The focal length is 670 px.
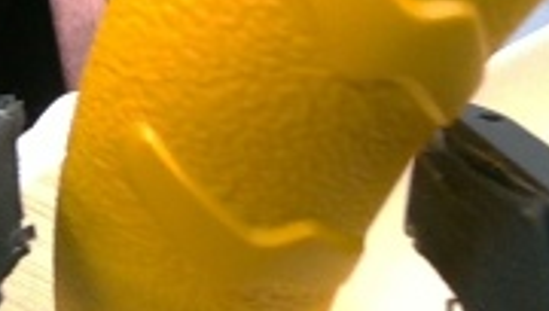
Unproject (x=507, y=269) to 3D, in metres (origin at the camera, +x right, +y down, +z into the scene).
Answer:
(0.028, 0.014, 0.088)

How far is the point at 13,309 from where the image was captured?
0.338 meters

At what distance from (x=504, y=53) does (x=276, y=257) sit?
180 mm

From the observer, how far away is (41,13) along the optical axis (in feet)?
4.426

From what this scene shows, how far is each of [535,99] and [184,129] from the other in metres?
0.211

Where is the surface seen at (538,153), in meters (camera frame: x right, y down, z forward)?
(0.033, 0.000, 0.091)

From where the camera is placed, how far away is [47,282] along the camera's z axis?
14.04 inches

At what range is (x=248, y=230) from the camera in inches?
2.97

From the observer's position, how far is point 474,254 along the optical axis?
0.307 ft

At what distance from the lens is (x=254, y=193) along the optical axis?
0.243 feet

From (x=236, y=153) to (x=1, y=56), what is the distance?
52.59 inches

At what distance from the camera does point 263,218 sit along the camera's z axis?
7.5cm

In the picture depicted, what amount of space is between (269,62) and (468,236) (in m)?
0.042

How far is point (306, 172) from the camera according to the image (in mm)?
74

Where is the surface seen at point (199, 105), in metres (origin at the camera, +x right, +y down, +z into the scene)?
(-0.008, -0.005, 0.070)

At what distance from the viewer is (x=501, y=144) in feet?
0.302
